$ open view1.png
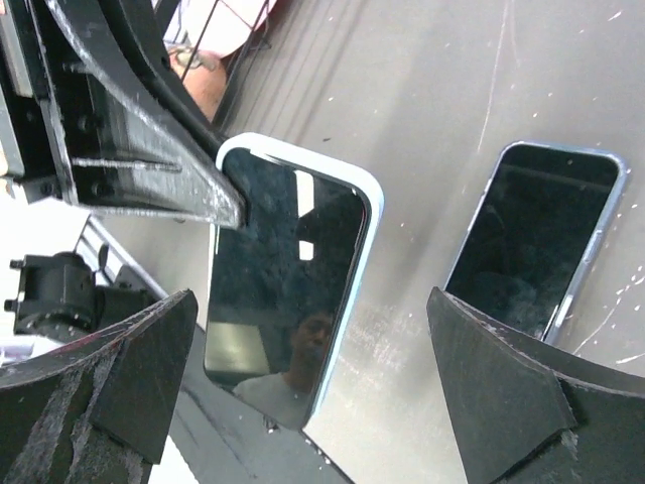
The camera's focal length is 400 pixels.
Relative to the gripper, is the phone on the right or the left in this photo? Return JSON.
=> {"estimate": "right"}
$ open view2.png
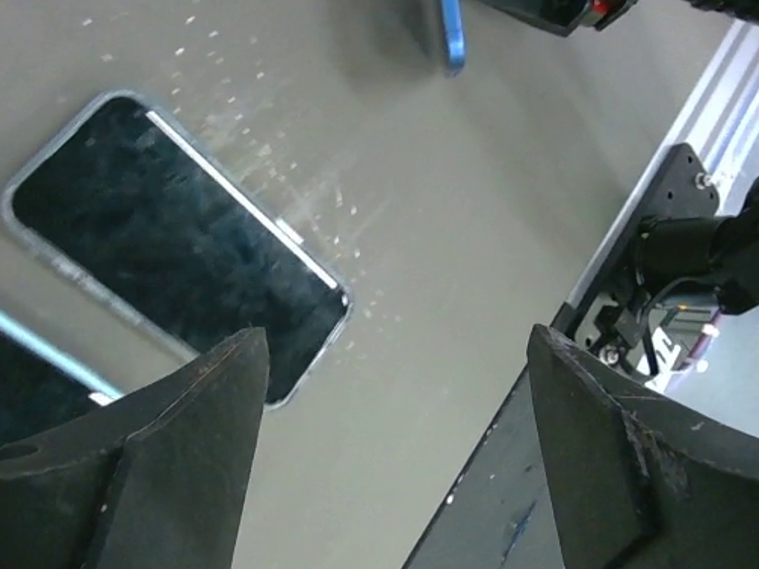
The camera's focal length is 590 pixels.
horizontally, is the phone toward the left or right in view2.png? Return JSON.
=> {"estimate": "left"}
